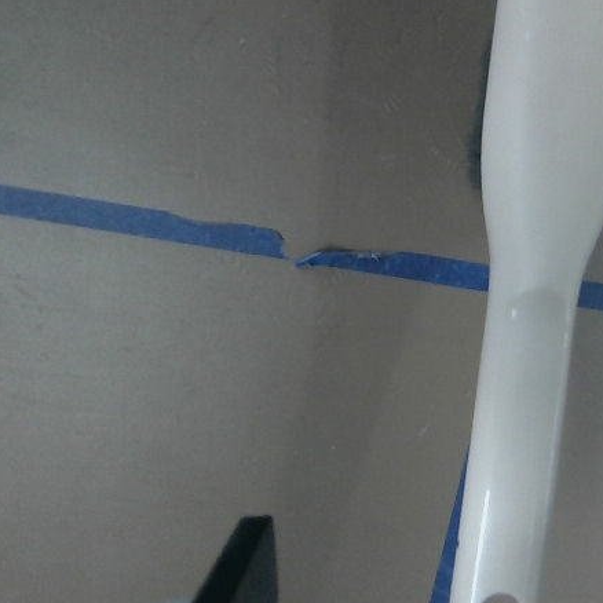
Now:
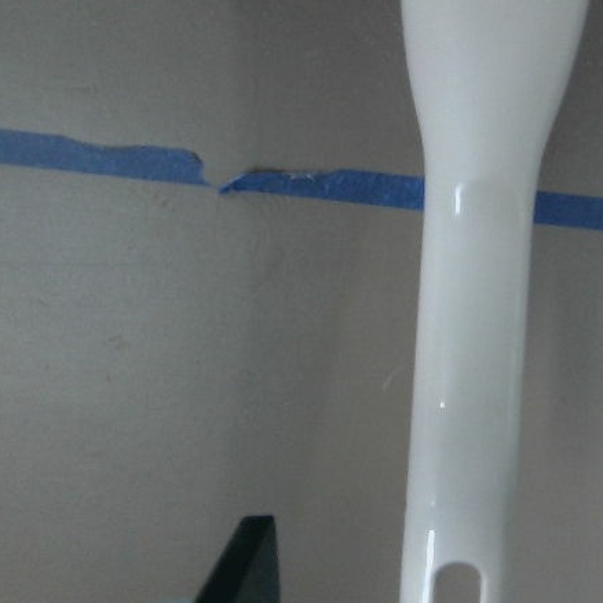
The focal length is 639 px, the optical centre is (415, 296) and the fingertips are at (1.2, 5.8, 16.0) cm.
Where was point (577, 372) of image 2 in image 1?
[587, 431]
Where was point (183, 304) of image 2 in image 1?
[252, 357]
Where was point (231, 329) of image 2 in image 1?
[292, 380]
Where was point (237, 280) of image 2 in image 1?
[302, 339]
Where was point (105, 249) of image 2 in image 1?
[190, 308]
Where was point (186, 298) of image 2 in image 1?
[256, 351]
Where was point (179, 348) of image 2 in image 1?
[244, 394]
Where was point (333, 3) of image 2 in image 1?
[408, 119]
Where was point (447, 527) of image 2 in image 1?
[494, 566]
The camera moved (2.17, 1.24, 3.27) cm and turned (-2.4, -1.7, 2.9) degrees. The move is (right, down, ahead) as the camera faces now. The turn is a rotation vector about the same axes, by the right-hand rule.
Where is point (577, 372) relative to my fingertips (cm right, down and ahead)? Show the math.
Match in image 1: (587, 431)
Lens distortion: small
With the camera's turn undone = (587, 431) rotated by (2.4, 1.7, -2.9) degrees = (612, 395)
Parallax in x = 612 - 577 = 35 px
Pixels from centre = 612 - 415 = 197 px
Depth = (focal length * move right - pixels from centre * move ahead) / parallax = (639 * 2.17 - 197 * 3.27) / 35 = (1386.63 - 644.19) / 35 = 742.44 / 35 = 21.2 cm
Right of the camera = (x - centre x) * depth / focal length = (577 - 415) * 21.2 / 639 = 5.4 cm
Down from the camera = (y - centre y) * depth / focal length = (372 - 296) * 21.2 / 639 = 2.5 cm
Offset = (right, down, depth) - fingertips = (5.4, 2.5, 21.2) - (1.2, 5.8, 16.0) = (4.2, -3.3, 5.2) cm
Between the fingers? no
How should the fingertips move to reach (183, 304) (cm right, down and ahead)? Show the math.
Match in image 1: (252, 357)
Lens distortion: small
With the camera's turn undone = (252, 357) rotated by (2.4, 1.7, -2.9) degrees = (275, 337)
Parallax in x = 275 - 183 = 92 px
Pixels from centre = 275 - 415 = -140 px
Depth = (focal length * move right - pixels from centre * move ahead) / parallax = (639 * 2.17 - (-140) * 3.27) / 92 = (1386.63 - (-457.8)) / 92 = 1844.43 / 92 = 20.0 cm
Right of the camera = (x - centre x) * depth / focal length = (183 - 415) * 20.0 / 639 = -7.3 cm
Down from the camera = (y - centre y) * depth / focal length = (304 - 296) * 20.0 / 639 = 0.3 cm
Offset = (right, down, depth) - fingertips = (-7.3, 0.3, 20.0) - (1.2, 5.8, 16.0) = (-8.5, -5.5, 4.0) cm
Between the fingers? no
